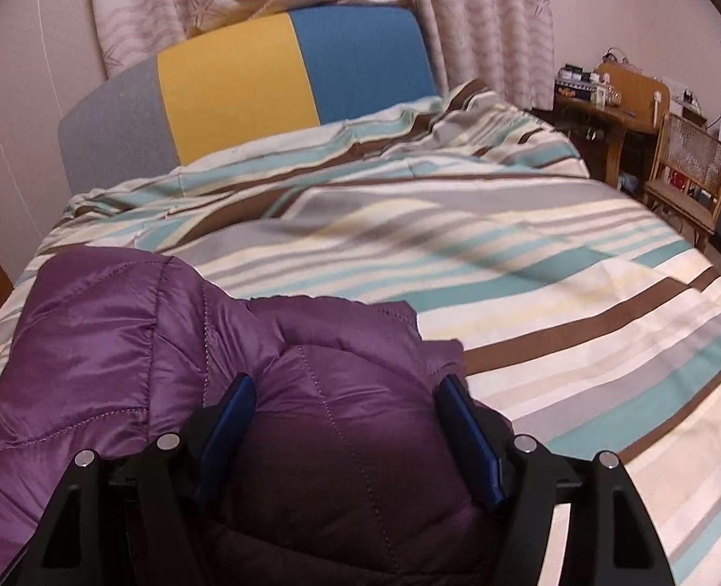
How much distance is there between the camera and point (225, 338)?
120 mm

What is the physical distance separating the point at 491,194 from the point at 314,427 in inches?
10.74

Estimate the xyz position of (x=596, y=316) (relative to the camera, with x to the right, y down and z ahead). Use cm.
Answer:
(16.3, 1.5, 17.4)

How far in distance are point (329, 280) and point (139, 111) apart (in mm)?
813

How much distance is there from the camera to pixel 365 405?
102 millimetres

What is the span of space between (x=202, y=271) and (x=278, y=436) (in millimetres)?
212

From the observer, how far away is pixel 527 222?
0.249 meters

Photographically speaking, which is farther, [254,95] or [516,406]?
[254,95]

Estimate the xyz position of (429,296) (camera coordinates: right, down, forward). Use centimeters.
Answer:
(4.6, 0.2, 20.5)

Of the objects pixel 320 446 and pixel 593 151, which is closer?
pixel 320 446

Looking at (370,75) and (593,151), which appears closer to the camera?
(370,75)

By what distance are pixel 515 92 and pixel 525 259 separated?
1176 mm

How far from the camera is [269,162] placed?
0.699 metres

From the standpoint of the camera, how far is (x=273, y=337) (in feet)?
0.421

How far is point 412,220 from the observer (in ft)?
0.762

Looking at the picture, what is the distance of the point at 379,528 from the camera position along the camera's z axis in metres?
0.067

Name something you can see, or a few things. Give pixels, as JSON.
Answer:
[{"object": "wooden desk", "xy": [615, 116]}]

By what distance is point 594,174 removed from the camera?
104.7 centimetres
